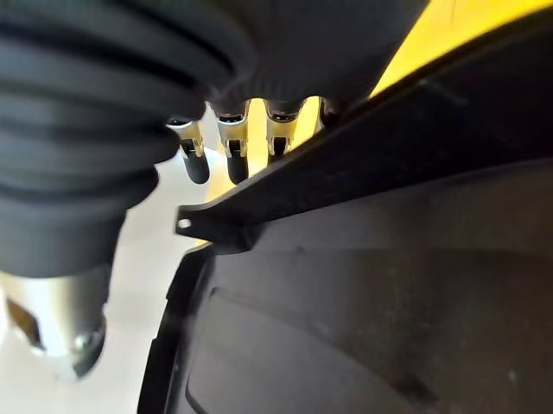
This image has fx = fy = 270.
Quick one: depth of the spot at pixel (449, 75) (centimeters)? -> Its depth is about 6.4 centimeters.
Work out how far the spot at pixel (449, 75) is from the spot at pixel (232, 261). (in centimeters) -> The distance is about 15.1 centimeters.
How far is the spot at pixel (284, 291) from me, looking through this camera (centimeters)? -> 14.1 centimeters.
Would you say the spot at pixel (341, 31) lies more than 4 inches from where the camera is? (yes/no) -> No.
